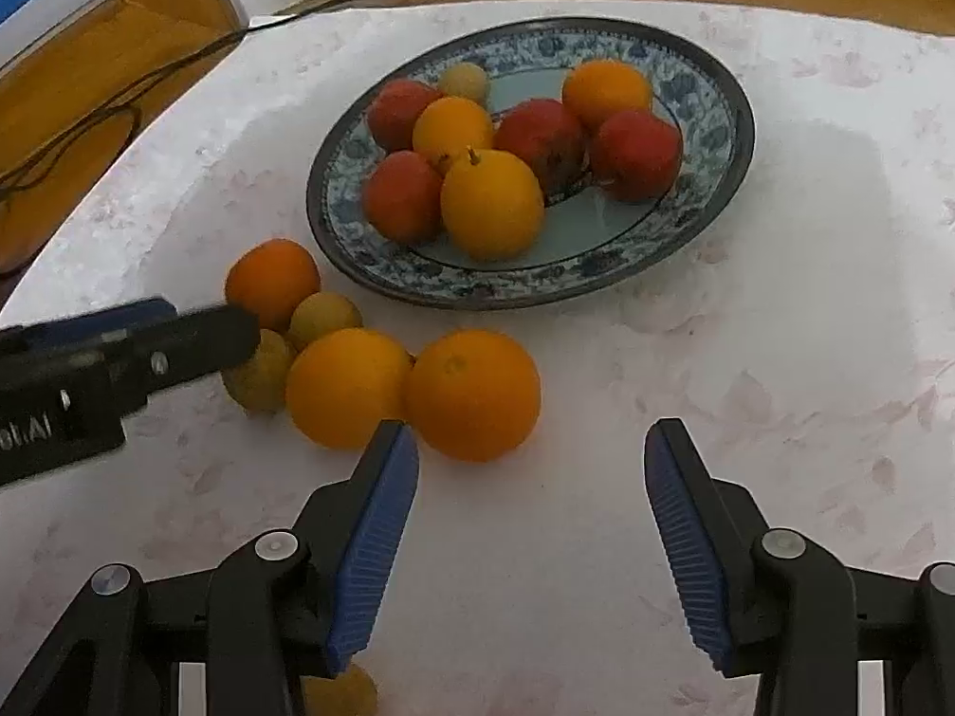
Q: How far does the blue-patterned plate lie from the point of view of this shot in centimeters? Spell it out.
A: Nineteen centimetres
Q: Is the breadth of the orange at pixel <472, 389> smaller than 5 centimetres?
A: Yes
Q: how far away is the orange at pixel <472, 389> from the camera in this shot
In centimeters, please. Spell it out.
A: Fourteen centimetres
